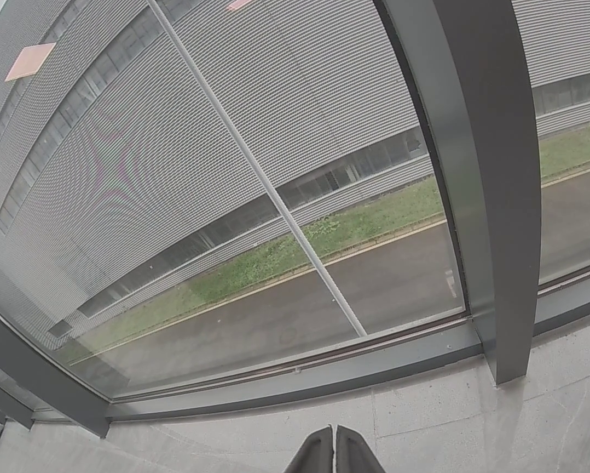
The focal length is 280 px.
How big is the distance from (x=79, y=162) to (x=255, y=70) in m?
0.357

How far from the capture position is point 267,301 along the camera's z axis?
583 millimetres

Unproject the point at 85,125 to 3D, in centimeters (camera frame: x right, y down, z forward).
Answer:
(-35.1, -19.4, 41.5)

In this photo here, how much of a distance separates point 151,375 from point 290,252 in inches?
27.75

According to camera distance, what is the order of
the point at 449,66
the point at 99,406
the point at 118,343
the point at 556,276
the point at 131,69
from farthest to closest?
the point at 99,406 → the point at 118,343 → the point at 556,276 → the point at 131,69 → the point at 449,66

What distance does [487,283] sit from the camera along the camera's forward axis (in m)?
0.315

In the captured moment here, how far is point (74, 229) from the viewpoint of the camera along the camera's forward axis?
535mm

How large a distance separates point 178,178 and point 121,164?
110mm

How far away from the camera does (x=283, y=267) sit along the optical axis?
0.531 m

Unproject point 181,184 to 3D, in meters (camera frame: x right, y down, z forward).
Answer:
(-0.187, -0.087, 0.461)

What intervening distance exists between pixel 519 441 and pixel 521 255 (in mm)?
353

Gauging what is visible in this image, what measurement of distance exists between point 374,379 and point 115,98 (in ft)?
2.334

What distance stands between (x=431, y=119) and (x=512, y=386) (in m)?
0.495

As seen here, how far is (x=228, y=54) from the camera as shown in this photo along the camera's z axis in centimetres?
35.0

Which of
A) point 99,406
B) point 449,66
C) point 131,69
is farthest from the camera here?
point 99,406

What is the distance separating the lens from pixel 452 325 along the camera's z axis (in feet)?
1.732

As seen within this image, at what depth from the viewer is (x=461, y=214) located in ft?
1.135

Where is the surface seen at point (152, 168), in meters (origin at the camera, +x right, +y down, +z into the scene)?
(-0.235, -0.115, 0.449)

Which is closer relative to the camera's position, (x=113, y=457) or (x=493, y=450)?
(x=493, y=450)

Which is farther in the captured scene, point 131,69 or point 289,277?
point 289,277

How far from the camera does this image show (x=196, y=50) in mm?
349

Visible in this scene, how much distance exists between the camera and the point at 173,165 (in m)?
0.443
